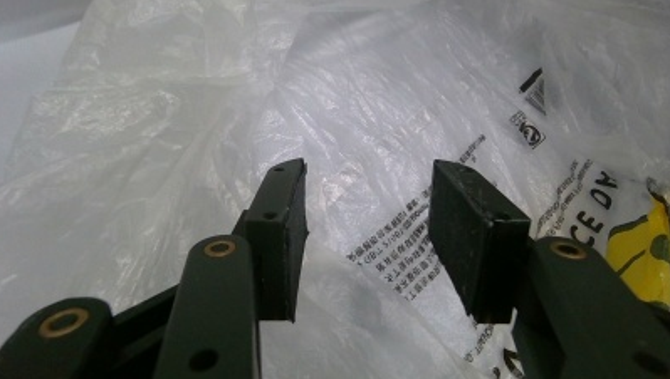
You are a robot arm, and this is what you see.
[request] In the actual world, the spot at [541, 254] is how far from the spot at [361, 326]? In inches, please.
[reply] 2.9
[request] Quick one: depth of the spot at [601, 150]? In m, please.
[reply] 0.221
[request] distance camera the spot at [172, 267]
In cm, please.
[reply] 11.9
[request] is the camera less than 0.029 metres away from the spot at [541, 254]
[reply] no
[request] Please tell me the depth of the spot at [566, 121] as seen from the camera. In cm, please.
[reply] 22.1
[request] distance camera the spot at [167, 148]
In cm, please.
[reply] 13.1
